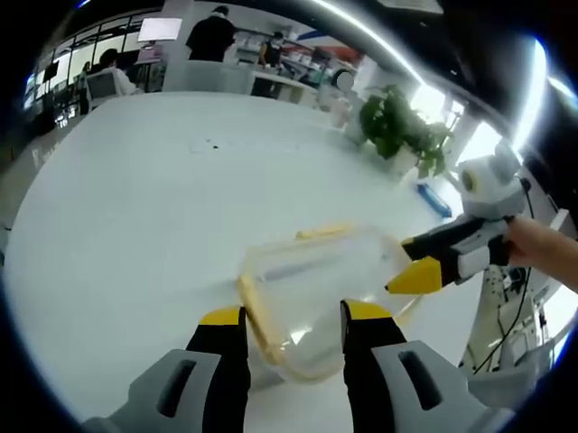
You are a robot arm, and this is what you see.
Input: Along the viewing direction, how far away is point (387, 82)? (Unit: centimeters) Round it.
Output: 421 cm
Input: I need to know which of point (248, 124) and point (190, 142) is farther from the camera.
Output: point (248, 124)
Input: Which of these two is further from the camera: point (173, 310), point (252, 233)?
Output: point (252, 233)
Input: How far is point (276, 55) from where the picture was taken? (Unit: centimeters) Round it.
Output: 294 cm
